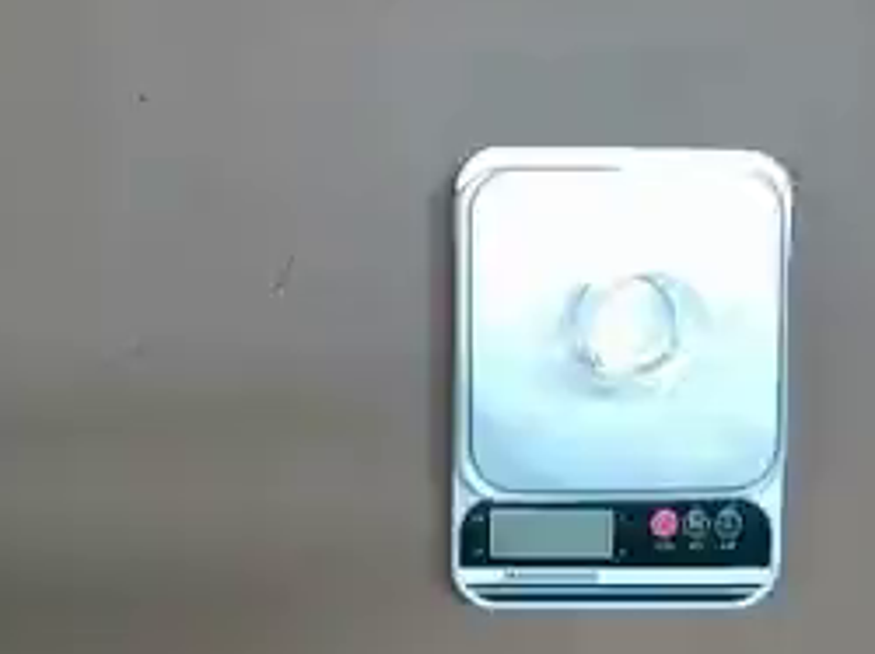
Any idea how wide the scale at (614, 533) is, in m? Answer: 0.142 metres.
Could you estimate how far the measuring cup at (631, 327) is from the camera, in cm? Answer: 57.9 centimetres.
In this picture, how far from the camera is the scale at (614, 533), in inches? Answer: 23.5 inches.
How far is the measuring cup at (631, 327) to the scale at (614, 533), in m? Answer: 0.093 metres.
